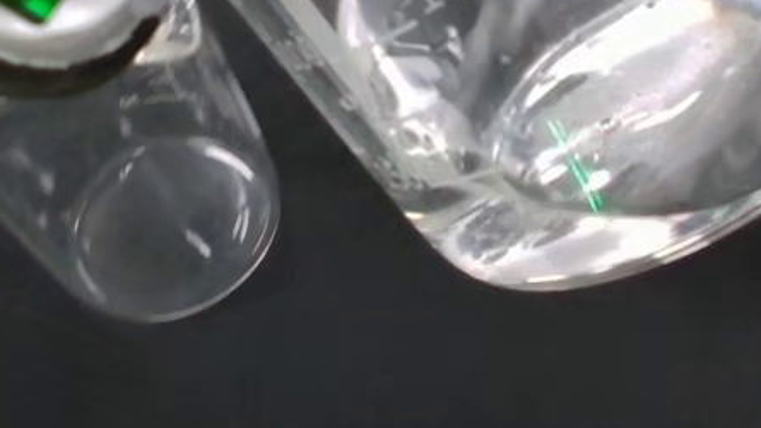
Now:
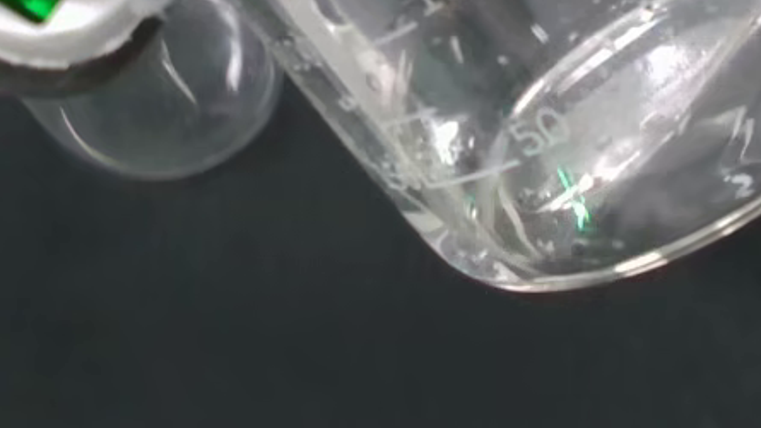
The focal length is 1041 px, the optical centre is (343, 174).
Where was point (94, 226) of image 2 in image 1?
[110, 378]
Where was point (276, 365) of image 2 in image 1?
out of view
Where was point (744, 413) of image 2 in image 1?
out of view
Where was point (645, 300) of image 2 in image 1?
[636, 391]
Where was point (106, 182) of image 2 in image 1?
[121, 336]
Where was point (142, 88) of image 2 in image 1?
[151, 248]
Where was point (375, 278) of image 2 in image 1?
[372, 397]
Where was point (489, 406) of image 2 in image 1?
out of view
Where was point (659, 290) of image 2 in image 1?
[648, 379]
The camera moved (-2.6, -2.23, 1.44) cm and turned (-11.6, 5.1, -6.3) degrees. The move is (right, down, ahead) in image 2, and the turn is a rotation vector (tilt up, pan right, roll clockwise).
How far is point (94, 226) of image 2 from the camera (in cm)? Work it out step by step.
In image 1: (110, 378)
Lens distortion: small
Without the rotation = (110, 378) rotated by (11.6, -5.1, 6.3) degrees = (5, 135)
Shift in y = 135 - 226 = -91 px
Pixels from centre = 135 - 174 = -39 px
Depth = (focal length * move down - pixels from centre * move ahead) / shift = (1041 * (-2.23) - (-39) * 1.44) / (-91) = (-2321.43 - (-56.16)) / (-91) = -2265.27 / (-91) = 24.9 cm
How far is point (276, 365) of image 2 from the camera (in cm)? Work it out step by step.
In image 1: out of view, so can't triangulate
Depth by eye: about 23.3 cm
